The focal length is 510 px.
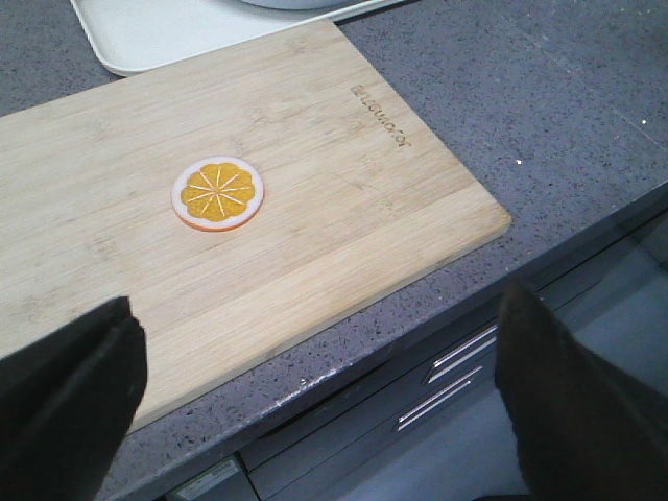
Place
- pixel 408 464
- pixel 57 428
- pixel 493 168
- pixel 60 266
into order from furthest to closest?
pixel 408 464 → pixel 493 168 → pixel 60 266 → pixel 57 428

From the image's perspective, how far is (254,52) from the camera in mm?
408

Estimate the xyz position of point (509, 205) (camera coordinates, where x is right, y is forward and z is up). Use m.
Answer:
(0.118, 0.347, 0.015)

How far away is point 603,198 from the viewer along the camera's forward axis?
1.160ft

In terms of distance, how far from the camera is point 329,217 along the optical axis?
324 millimetres

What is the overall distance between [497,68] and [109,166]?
31.1cm

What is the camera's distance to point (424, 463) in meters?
1.02

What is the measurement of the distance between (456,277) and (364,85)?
16.6 cm

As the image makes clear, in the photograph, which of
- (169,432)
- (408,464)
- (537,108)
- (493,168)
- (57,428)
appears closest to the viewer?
(57,428)

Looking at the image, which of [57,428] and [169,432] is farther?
[169,432]

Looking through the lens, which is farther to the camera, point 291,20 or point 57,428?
point 291,20

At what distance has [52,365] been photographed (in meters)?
0.08

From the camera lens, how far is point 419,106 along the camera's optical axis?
0.40 metres

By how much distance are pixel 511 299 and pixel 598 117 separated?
0.35 m

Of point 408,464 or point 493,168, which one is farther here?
point 408,464

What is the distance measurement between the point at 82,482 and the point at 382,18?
451 mm

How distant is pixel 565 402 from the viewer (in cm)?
8.4

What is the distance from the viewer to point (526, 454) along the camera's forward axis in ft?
0.31

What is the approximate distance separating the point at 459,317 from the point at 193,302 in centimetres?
18.3

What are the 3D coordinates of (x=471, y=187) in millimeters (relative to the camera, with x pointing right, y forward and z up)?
(91, 341, 27)

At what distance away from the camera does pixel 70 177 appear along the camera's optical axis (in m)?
0.33

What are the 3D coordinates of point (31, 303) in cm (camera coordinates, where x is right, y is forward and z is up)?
(-16.5, 28.1, -4.1)

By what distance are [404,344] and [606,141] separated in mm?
223
